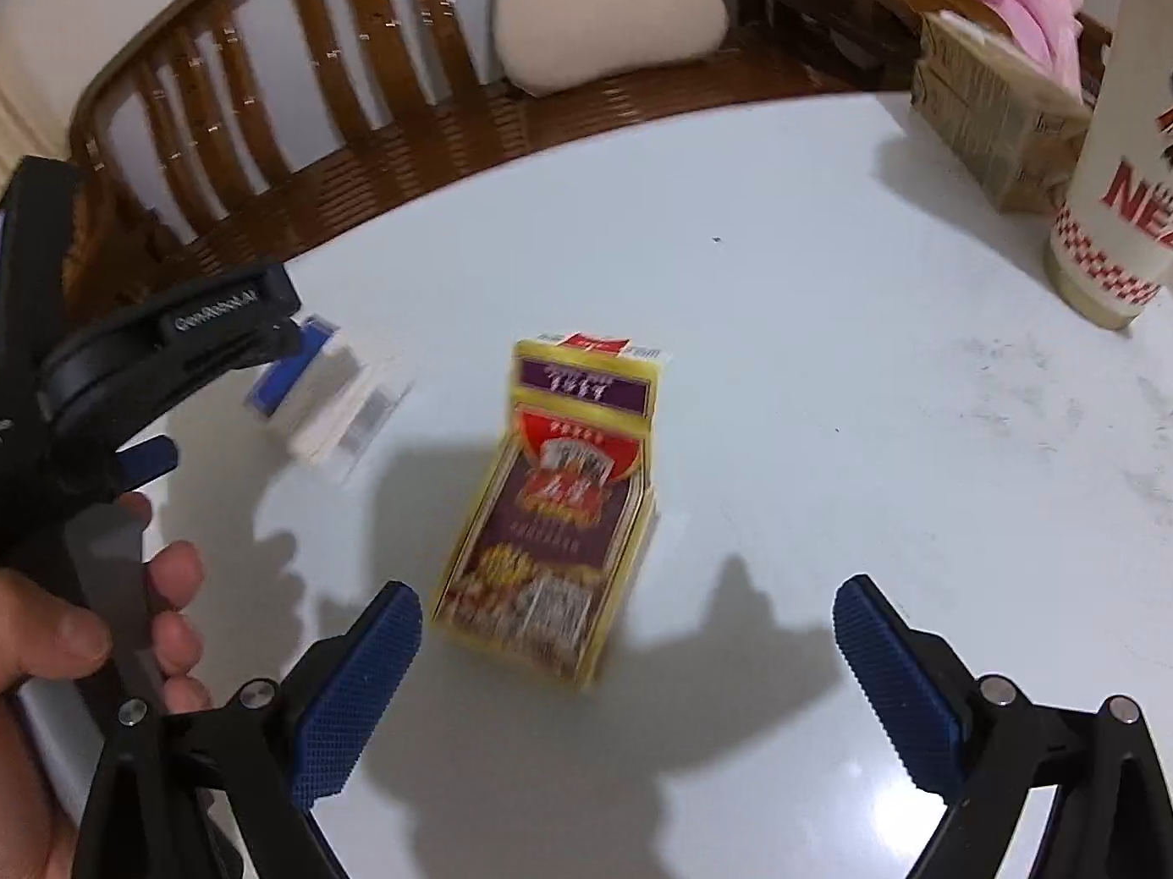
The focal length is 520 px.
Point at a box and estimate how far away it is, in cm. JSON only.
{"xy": [554, 533], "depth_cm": 15.8}
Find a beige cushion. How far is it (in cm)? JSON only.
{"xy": [606, 25], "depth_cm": 68.1}
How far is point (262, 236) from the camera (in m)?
0.780
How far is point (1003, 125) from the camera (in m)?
0.187
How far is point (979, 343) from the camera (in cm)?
18.9
